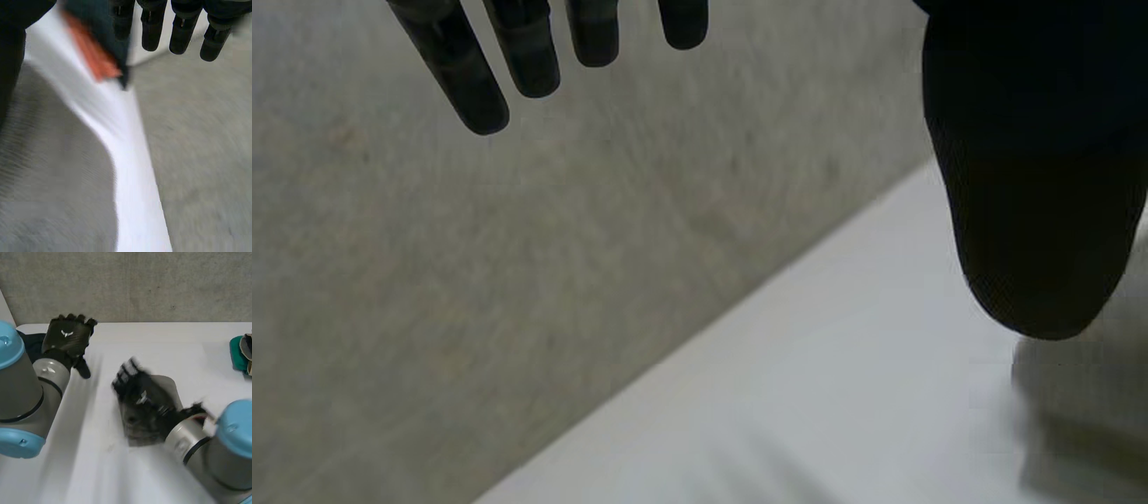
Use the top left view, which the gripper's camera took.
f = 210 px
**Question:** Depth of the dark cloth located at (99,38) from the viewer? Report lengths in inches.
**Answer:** Roughly 19 inches

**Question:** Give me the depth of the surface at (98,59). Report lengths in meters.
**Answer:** Roughly 0.50 meters

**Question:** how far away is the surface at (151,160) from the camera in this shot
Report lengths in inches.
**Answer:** Roughly 29 inches

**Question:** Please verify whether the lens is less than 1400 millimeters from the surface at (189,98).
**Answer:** Yep

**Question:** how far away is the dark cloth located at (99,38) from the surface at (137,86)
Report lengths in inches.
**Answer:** Roughly 17 inches

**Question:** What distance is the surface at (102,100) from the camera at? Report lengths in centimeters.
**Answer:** Roughly 51 centimeters

